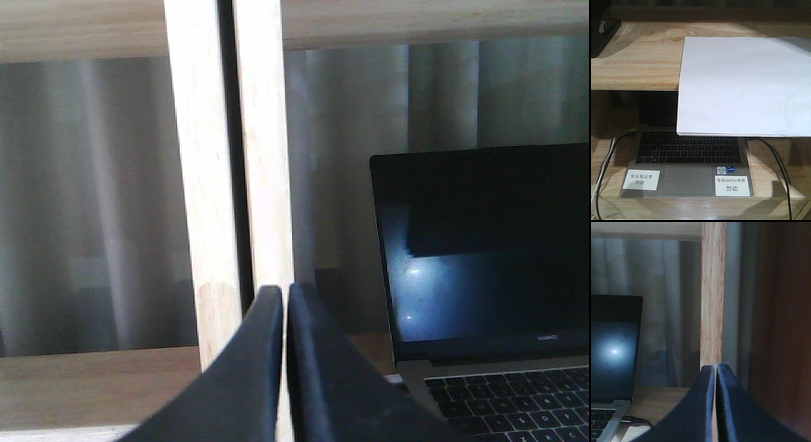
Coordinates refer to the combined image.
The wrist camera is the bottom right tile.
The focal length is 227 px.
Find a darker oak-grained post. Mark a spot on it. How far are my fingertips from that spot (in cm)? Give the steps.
Where the fingertips would meet: at (715, 381), depth ≈ 12.0 cm
Darker oak-grained post: at (712, 291), depth ≈ 18.1 cm
Forward = object depth - fingertip depth = 18.1 - 12.0 = 6.1 cm
Right of the fingertips ≈ -0.2 cm
Down from the fingertips ≈ -5.7 cm
Straight-line distance = sqrt(forward^2 + right^2 + down^2) = sqrt(6.1^2 + (-0.2)^2 + (-5.7)^2) = 8.4 cm
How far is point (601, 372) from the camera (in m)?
0.452
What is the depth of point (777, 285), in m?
0.483
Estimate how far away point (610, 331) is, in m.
0.477
